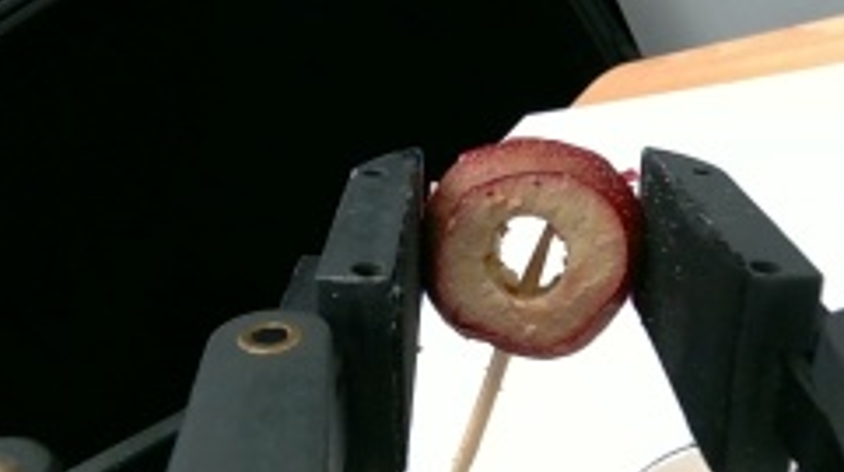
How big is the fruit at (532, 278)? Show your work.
True size ≈ 2.7 cm
Edge pixels: (532, 138), (532, 354)
Size in the image = 354 − 138 = 216 px
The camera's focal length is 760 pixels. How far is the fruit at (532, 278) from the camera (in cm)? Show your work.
Distance from the camera = focal length × true size ÷ size in the image = 760 × 2.7 ÷ 216 = 9.5 cm
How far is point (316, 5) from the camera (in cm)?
142.5
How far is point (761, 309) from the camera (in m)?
0.072
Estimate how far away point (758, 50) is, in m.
0.519
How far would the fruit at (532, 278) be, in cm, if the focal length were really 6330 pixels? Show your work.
Distance from the camera = focal length × true size ÷ size in the image = 6330 × 2.7 ÷ 216 = 79.1 cm
